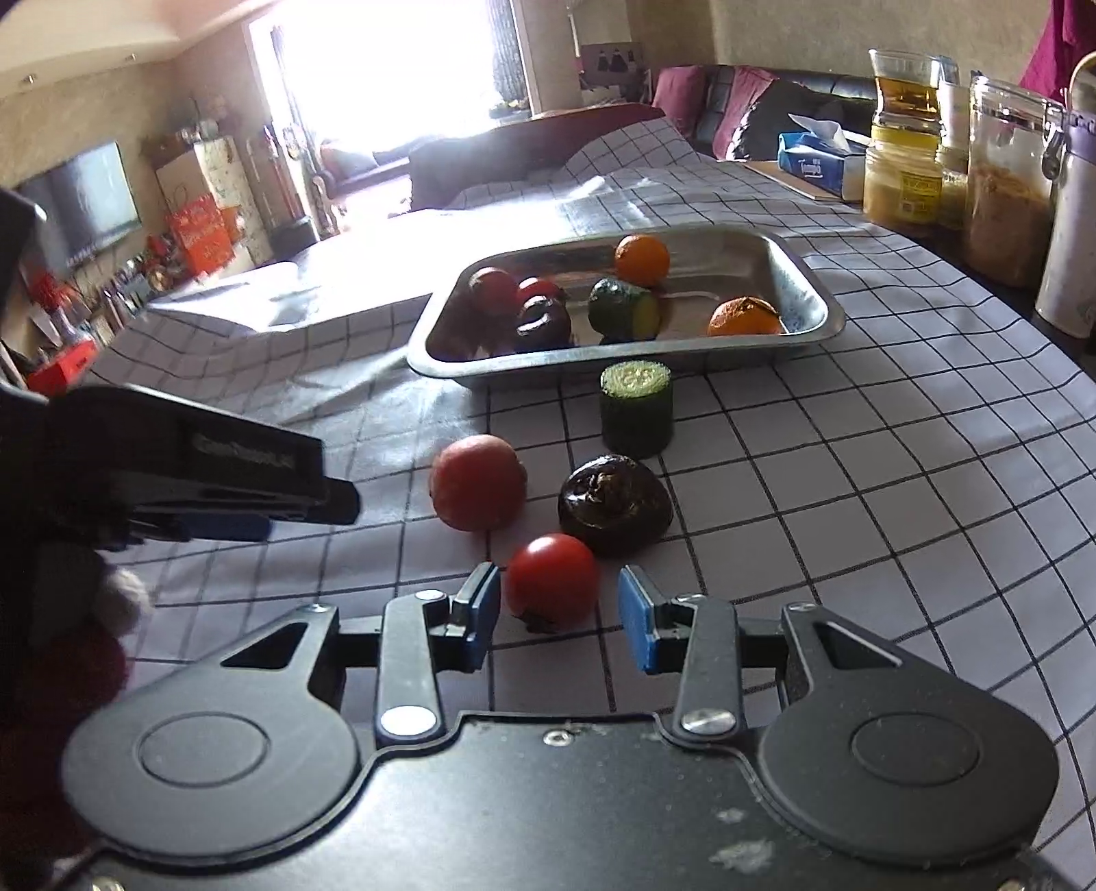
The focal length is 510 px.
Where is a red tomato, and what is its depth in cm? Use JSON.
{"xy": [553, 580], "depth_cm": 13.8}
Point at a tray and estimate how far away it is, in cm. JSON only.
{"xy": [720, 264], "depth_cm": 35.4}
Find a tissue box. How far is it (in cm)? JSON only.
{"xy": [805, 155], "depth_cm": 50.7}
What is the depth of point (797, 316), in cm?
28.1
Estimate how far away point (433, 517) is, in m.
0.227
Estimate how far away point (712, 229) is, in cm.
35.2
